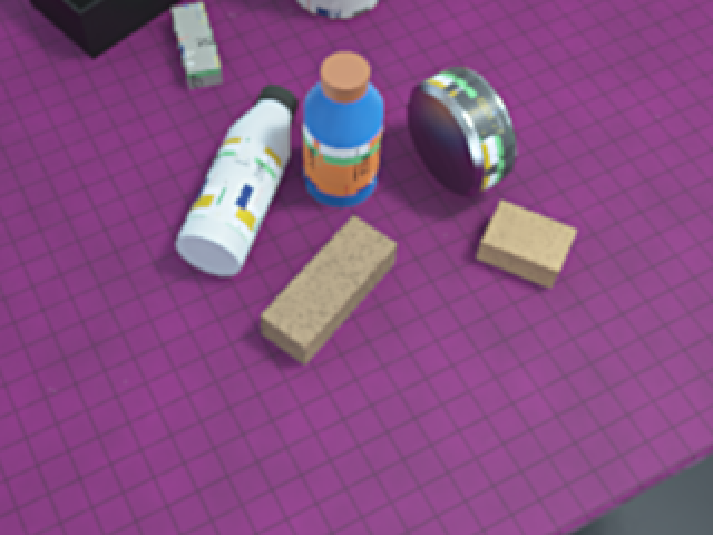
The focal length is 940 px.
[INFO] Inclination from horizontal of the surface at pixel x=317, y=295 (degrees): 0°
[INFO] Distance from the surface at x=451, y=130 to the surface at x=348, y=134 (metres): 0.072 m
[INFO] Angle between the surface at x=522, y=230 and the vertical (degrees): 90°
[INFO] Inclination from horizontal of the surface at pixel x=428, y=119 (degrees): 90°
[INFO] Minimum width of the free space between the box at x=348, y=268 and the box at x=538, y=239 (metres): 0.057 m
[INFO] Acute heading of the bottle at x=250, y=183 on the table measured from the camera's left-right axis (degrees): 73°
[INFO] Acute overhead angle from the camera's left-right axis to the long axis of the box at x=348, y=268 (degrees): 53°
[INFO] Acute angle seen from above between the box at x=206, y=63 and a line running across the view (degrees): 74°
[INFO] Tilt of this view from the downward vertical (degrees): 31°
